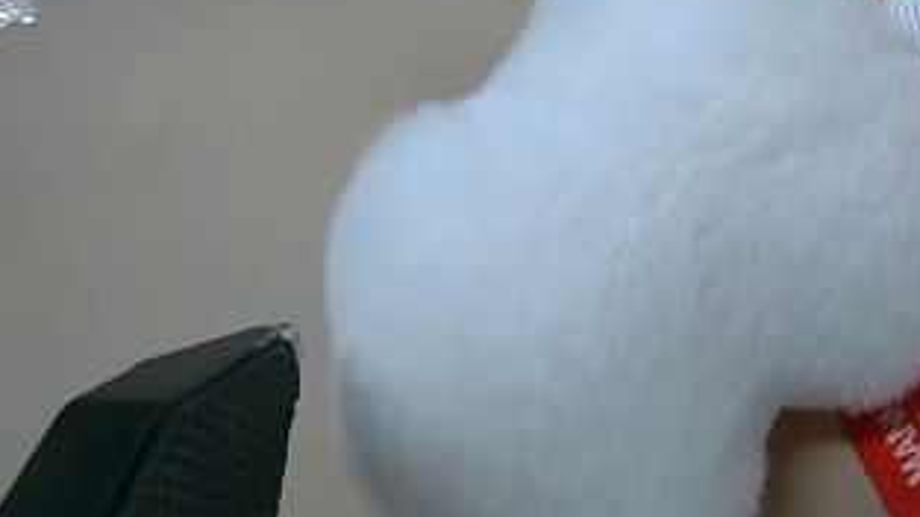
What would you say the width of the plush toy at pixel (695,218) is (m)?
0.043

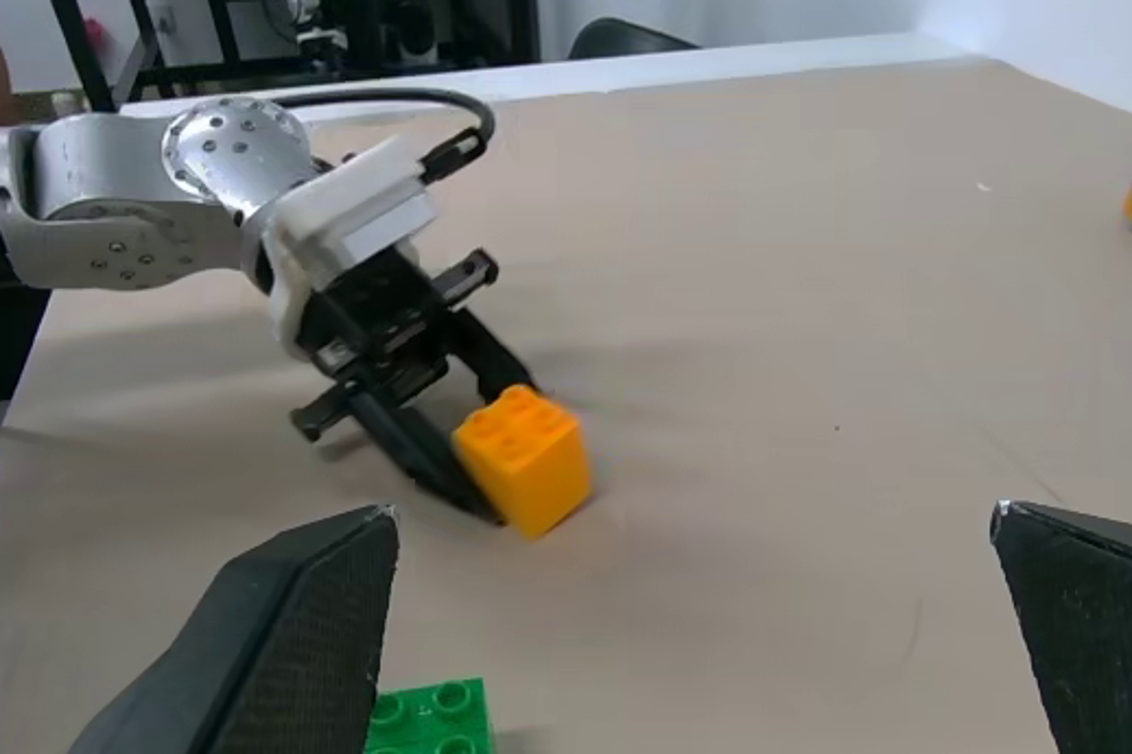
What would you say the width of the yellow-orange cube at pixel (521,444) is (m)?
0.039

